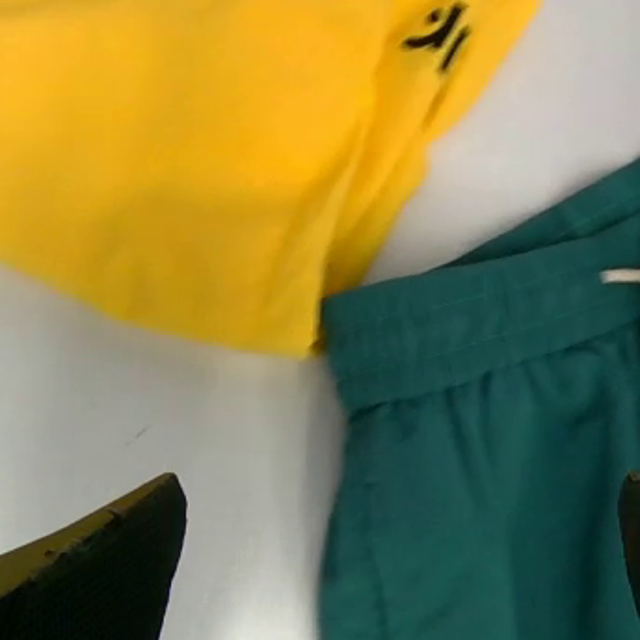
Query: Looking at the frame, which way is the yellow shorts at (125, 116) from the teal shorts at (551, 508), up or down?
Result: up
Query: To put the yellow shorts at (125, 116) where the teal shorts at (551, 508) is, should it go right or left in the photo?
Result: right
